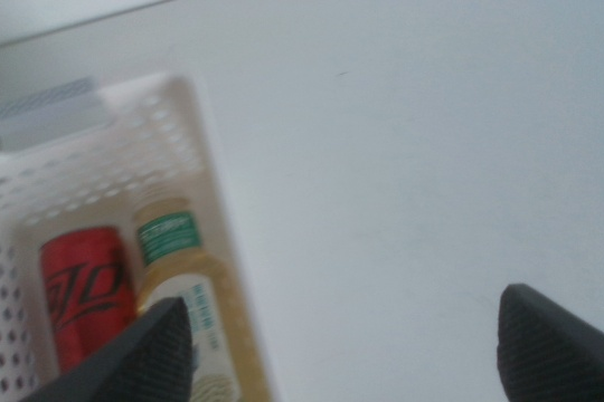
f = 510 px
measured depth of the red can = 32.8 cm
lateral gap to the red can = left 16.3 cm
